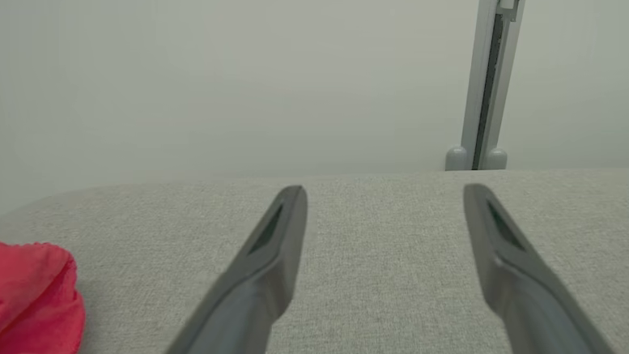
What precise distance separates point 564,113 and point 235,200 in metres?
0.61

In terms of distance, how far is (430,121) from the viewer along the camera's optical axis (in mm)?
702

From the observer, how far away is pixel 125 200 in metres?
0.42

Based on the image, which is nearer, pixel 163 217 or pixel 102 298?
pixel 102 298

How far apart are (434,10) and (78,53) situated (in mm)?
570

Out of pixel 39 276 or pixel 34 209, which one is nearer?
pixel 39 276

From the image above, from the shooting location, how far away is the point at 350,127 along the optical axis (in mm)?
723

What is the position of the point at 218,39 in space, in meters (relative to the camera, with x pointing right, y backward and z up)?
(-0.149, -0.664, 0.220)

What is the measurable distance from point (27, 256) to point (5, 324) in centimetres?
3.8

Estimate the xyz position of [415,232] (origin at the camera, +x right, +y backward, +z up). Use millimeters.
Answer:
(81, -312, -45)

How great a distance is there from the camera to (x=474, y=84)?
65.9cm

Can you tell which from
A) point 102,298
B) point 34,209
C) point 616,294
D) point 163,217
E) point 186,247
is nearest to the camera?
point 616,294

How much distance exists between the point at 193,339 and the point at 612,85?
2.617 ft

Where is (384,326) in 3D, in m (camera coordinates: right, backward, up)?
(0.042, -0.236, -0.090)

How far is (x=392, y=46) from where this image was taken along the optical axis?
0.64 metres

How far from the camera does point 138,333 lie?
0.850 ft

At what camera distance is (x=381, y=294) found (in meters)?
0.26

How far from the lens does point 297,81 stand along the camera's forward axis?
68.7 centimetres

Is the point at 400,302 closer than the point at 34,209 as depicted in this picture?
Yes

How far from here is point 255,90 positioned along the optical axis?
2.303 ft

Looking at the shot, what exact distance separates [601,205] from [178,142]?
2.215 ft

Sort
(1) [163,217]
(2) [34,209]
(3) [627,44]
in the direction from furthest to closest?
(3) [627,44] > (2) [34,209] > (1) [163,217]

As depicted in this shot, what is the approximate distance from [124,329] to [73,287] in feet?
0.13
